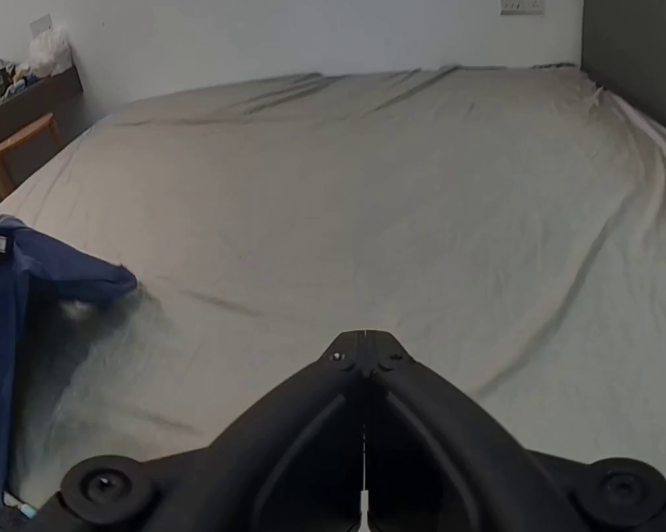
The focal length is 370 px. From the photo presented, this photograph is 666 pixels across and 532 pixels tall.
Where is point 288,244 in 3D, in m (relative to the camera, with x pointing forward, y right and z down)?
(0.601, -0.071, -0.034)

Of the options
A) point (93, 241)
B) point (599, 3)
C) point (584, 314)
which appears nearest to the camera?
point (584, 314)

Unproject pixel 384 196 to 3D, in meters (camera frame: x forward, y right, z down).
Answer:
(0.659, 0.091, -0.123)

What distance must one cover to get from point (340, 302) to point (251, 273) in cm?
15.1

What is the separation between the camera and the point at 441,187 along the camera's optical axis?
0.654 meters

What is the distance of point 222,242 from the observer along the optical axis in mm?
624

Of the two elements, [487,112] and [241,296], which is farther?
[487,112]

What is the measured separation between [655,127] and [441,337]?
851mm

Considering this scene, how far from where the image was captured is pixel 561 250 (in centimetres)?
49.1

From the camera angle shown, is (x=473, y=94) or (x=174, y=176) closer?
(x=174, y=176)

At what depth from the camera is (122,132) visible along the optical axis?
114.4 cm

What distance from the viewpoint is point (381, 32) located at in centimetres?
114.6

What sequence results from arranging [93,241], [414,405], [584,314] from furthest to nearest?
1. [93,241]
2. [584,314]
3. [414,405]

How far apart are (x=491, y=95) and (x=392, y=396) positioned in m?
1.106

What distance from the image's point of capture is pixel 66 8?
1.165 m

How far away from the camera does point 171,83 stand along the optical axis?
138.7 cm

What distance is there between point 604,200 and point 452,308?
1.225 feet

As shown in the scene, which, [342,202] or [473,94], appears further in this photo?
[473,94]

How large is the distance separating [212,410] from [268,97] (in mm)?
1043

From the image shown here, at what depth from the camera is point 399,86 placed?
1.081 m

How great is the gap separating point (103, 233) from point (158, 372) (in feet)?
1.318

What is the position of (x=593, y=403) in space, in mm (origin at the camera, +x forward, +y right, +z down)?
(330, 271, 166)

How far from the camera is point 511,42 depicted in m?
1.088
